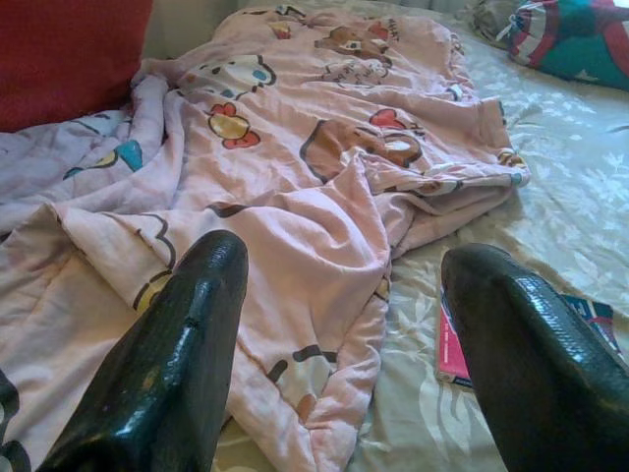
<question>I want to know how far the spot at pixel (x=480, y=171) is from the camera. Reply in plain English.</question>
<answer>54 cm from the camera.</answer>
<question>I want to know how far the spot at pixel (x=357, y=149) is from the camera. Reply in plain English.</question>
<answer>63 cm from the camera.</answer>
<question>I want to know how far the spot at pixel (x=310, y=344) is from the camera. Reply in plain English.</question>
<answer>37 cm from the camera.</answer>
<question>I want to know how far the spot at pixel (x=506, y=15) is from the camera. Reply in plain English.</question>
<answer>107 cm from the camera.</answer>
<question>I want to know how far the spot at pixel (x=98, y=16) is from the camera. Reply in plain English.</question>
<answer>56 cm from the camera.</answer>
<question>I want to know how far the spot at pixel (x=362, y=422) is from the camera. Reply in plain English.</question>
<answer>36 cm from the camera.</answer>
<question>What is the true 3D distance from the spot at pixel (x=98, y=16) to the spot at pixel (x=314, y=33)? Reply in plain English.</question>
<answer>Close to 56 cm.</answer>
